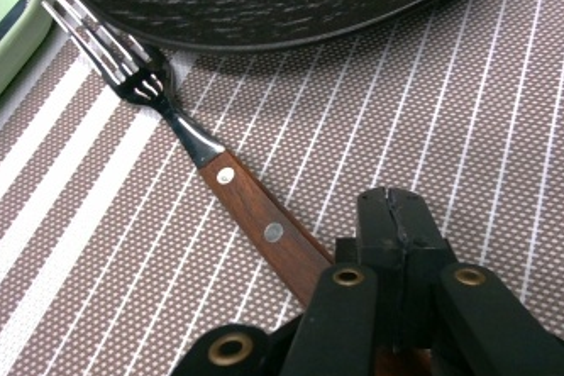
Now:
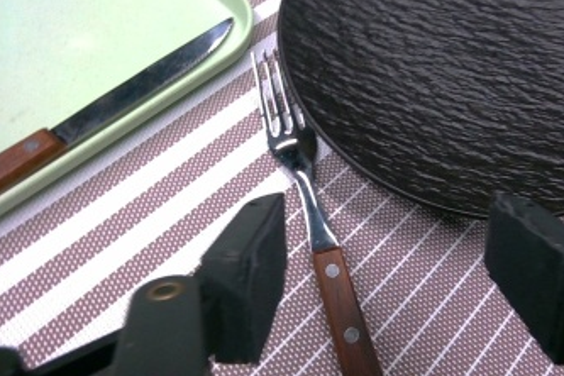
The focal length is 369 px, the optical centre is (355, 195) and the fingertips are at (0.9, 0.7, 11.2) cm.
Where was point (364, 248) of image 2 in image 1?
[265, 143]
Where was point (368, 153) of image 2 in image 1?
[210, 32]
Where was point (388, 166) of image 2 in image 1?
[239, 33]
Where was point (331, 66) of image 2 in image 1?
out of view
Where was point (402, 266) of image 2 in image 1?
[317, 141]
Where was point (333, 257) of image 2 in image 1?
[221, 162]
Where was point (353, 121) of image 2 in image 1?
[185, 13]
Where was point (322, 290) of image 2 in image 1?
[224, 201]
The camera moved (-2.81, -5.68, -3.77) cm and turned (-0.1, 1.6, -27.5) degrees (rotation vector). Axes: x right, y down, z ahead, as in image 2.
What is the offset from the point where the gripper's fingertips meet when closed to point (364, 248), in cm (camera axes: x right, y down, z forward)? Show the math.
Match in image 1: (265, 143)
Lens distortion: small
Corrected for the turn = (265, 143) rotated by (0.1, -1.6, 27.5) degrees = (289, 104)
Parallax in y = 104 - 248 = -144 px
Pixels from centre = 104 - 195 = -91 px
Depth = (focal length · move down - pixels from centre · move ahead) / parallax = (369 · (-5.68) - (-91) · (-3.77)) / (-144) = (-2095.92 - 343.07) / (-144) = -2438.99 / (-144) = 16.9 cm
Right of the camera = (x - centre x) · depth / focal length = (364 - 355) · 16.9 / 369 = 0.4 cm
Down from the camera = (y - centre y) · depth / focal length = (248 - 195) · 16.9 / 369 = 2.4 cm
Offset = (right, down, depth) - fingertips = (0.4, 2.4, 16.9) - (0.9, 0.7, 11.2) = (-0.5, 1.7, 5.7) cm
Between the fingers? no
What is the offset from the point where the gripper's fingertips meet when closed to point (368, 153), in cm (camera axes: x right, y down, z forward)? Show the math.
Match in image 1: (210, 32)
Lens distortion: small
Corrected for the turn = (210, 32) rotated by (0.1, -1.6, 27.5) degrees = (291, -22)
Parallax in y = -22 - 153 = -175 px
Pixels from centre = -22 - 195 = -217 px
Depth = (focal length · move down - pixels from centre · move ahead) / parallax = (369 · (-5.68) - (-217) · (-3.77)) / (-175) = (-2095.92 - 818.09) / (-175) = -2914.01 / (-175) = 16.7 cm
Right of the camera = (x - centre x) · depth / focal length = (368 - 355) · 16.7 / 369 = 0.6 cm
Down from the camera = (y - centre y) · depth / focal length = (153 - 195) · 16.7 / 369 = -1.9 cm
Offset = (right, down, depth) - fingertips = (0.6, -1.9, 16.7) - (0.9, 0.7, 11.2) = (-0.3, -2.6, 5.5) cm
Between the fingers? no
